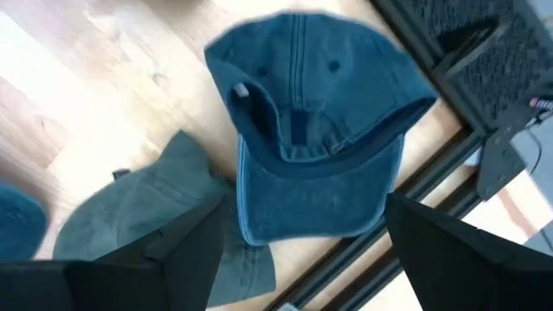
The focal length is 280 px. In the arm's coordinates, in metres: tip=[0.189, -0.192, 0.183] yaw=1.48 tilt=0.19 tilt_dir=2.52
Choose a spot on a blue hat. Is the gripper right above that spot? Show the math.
Blue hat: at (327, 94)
Where the gripper would land: (273, 143)
Error right in the image ≈ 0.051 m
Error up in the image ≈ 0.046 m
Image right, in the arm's axes = (cos(yaw), sin(yaw)) = (cos(1.48), sin(1.48)) = (0.091, 0.996)
Image up, in the arm's axes = (-sin(yaw), cos(yaw)) = (-0.996, 0.091)
Move = error right × image right + error up × image up = 0.051 × (0.091, 0.996) + 0.046 × (-0.996, 0.091) = (-0.041, 0.055) m
Goal = tip + move = (0.189, -0.192) + (-0.041, 0.055) = (0.148, -0.137) m
Distance to move = √((-0.041)² + 0.055²) = 0.069 m
Lined up (within 0.02 m)? 0.069 ≥ 0.02, so no
